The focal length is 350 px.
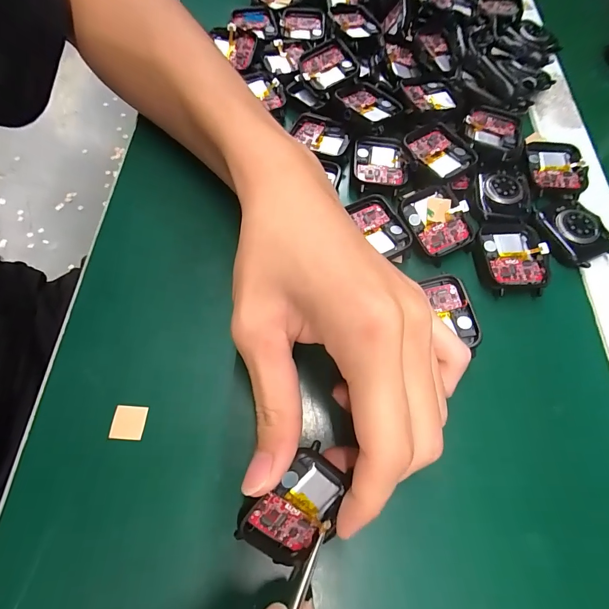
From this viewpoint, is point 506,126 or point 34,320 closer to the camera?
point 506,126

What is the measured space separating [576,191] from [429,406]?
0.645 feet

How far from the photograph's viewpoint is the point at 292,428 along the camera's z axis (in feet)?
0.449

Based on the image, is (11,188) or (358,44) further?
(11,188)

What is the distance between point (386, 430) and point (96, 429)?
140 millimetres

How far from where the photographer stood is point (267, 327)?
142 mm

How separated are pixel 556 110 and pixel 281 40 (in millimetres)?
224

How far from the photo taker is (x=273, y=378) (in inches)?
5.56

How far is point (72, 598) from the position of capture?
145 mm

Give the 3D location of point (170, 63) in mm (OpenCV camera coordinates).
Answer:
(-77, -139, 199)

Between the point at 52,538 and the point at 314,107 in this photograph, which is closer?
the point at 52,538

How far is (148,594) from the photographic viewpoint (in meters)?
0.149

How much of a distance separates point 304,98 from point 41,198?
1.254 metres

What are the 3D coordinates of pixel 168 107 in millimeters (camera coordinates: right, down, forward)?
(-82, -118, 207)

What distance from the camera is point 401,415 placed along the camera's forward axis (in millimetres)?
122

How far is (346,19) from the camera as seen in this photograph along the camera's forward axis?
278mm

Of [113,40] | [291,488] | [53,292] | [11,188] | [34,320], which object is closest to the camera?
[291,488]

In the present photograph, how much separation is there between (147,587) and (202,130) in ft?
0.722

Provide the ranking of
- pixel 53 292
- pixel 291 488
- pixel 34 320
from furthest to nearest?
pixel 53 292 > pixel 34 320 > pixel 291 488

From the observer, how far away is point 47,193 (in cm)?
115.0

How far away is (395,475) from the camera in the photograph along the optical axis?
0.404 feet

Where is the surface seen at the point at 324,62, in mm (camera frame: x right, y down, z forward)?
(15, -180, 257)

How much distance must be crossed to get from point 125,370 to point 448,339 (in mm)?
161
